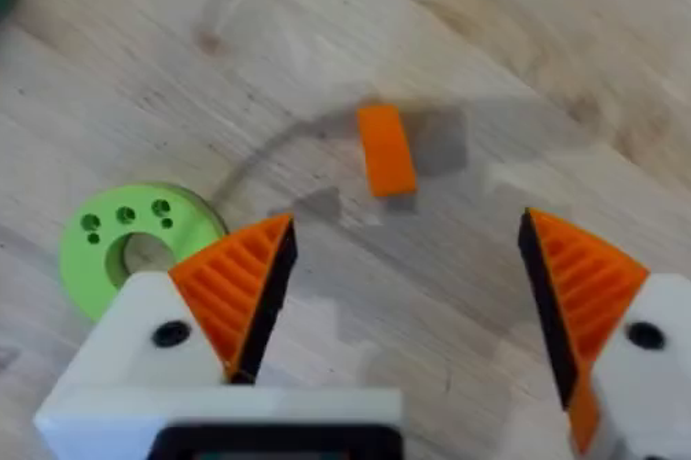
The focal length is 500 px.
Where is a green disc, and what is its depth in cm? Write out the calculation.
Pixel: (160, 210)
Opposite edges: (63, 279), (191, 194)
Size in pixels = √((191 − 63)² + (279 − 194)²) = 154 px
Actual size ≈ 8.5 cm
Distance from the camera = focal length × actual size / size in pixels = 500 × 8.5 / 154 = 27.6 cm
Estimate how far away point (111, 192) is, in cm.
27.4
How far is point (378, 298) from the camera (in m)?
0.32
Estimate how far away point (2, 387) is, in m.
0.30
